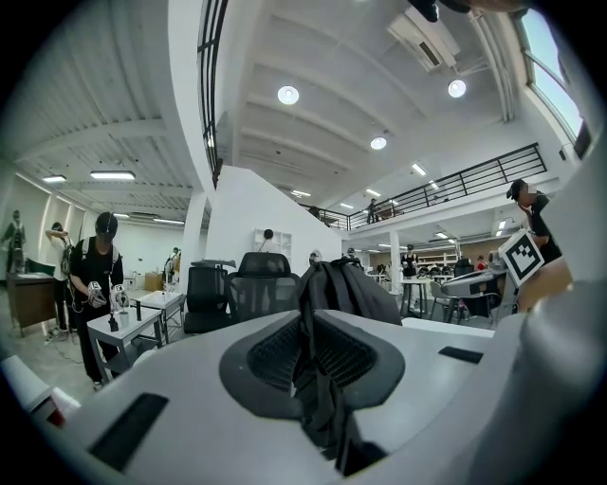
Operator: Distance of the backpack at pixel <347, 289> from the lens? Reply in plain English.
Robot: Close to 0.3 metres.
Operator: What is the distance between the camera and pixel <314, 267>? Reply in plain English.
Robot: Roughly 0.3 metres.
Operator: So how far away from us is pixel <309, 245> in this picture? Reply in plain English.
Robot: Estimated at 3.9 metres.
